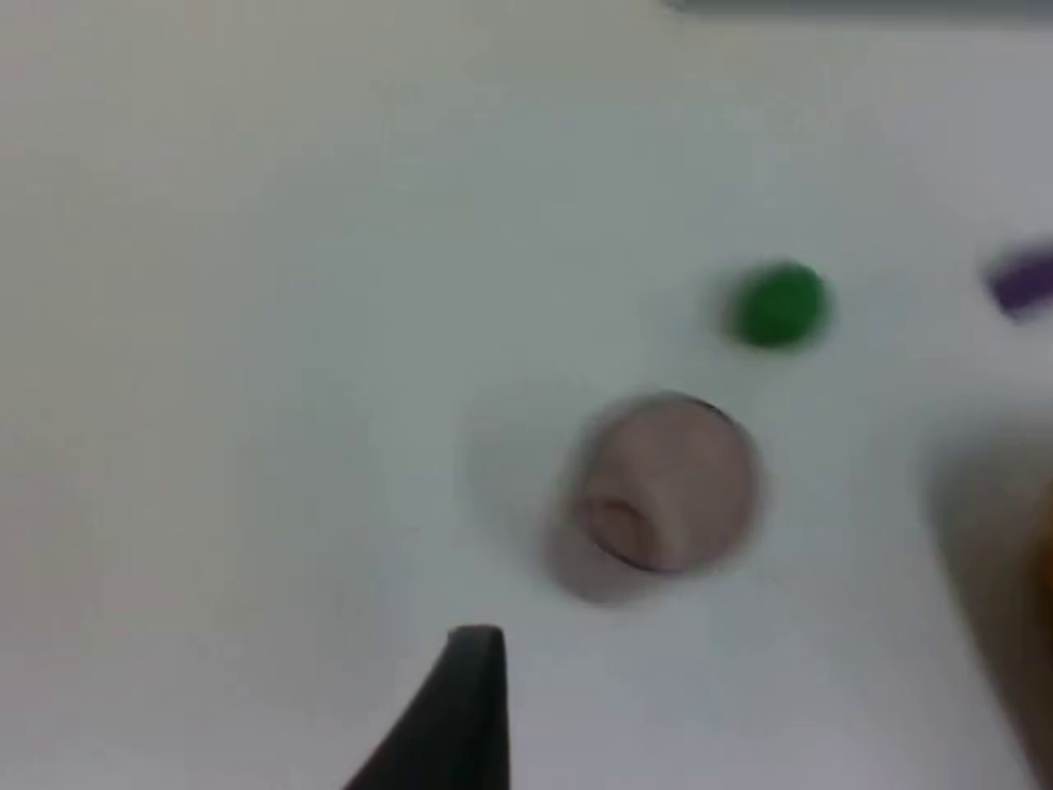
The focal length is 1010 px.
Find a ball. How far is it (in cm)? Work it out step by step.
Pixel: (777, 303)
Edges: (778, 264), (778, 349)
Span in the image = 349 - 264 = 85 px
True span ≈ 4.1 cm
Distance = focal length * true span / span in the image = 1010 * 4.1 / 85 = 48.7 cm
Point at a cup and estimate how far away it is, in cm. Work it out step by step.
Pixel: (655, 502)
Edges: (637, 568), (702, 400)
Span in the image = sqrt((702 - 637)^2 + (568 - 400)^2) = 180 px
True span ≈ 6.7 cm
Distance = focal length * true span / span in the image = 1010 * 6.7 / 180 = 37.6 cm
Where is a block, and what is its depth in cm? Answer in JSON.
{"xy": [1022, 275], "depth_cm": 53.6}
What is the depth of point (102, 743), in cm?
38.5
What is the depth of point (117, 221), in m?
0.481
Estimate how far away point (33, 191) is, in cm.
48.1
